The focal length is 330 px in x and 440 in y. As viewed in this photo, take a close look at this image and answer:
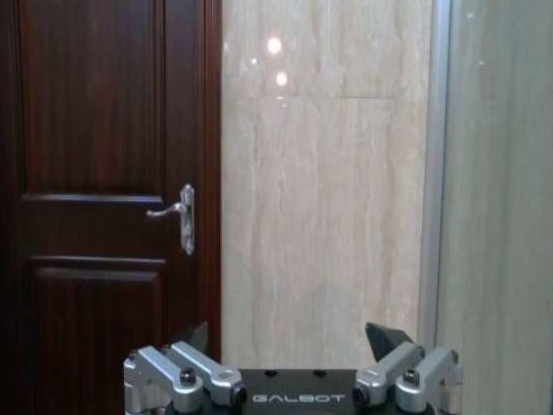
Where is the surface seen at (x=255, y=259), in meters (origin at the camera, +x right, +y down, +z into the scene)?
(-0.054, 0.099, 0.835)

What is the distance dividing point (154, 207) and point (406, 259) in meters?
0.683

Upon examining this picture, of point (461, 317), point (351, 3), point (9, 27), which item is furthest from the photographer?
point (9, 27)

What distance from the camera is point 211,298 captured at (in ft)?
2.685

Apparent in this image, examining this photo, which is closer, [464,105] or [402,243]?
[464,105]

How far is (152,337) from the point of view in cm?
94.8

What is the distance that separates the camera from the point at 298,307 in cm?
83.3

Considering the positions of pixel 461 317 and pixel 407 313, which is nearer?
pixel 461 317

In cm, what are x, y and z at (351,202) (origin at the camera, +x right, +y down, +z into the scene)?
(18.4, -0.9, 82.2)

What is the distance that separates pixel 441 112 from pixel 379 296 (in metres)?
0.356

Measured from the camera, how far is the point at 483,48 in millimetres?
682

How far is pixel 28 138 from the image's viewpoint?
94.9 centimetres

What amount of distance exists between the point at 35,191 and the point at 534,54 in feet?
3.881

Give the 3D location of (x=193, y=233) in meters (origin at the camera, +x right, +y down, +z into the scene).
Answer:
(-0.234, 0.054, 0.925)

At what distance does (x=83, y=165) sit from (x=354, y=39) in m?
0.783

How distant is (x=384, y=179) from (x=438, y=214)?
0.136m

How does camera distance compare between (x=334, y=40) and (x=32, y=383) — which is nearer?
(x=334, y=40)

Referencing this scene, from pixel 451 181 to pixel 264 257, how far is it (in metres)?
0.453

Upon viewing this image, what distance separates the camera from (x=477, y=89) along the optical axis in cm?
69.1

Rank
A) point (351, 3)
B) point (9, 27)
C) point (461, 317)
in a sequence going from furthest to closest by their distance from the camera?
point (9, 27)
point (351, 3)
point (461, 317)

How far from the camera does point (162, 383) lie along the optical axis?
0.442 feet

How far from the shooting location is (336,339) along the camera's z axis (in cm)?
83.1

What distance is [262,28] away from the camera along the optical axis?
2.694 feet
